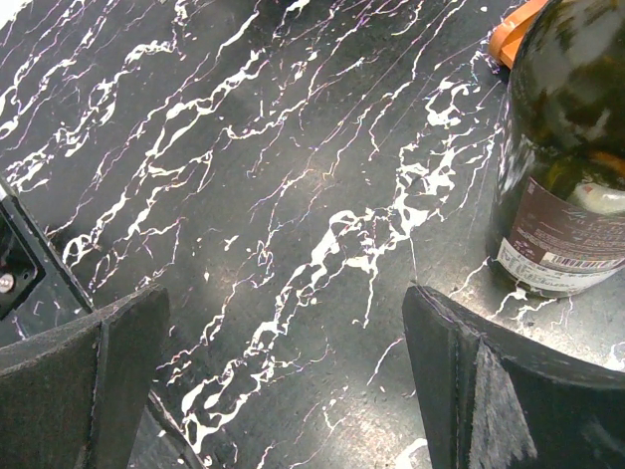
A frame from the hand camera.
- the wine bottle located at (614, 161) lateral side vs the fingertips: right
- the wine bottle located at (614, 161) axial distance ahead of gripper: 10 millimetres
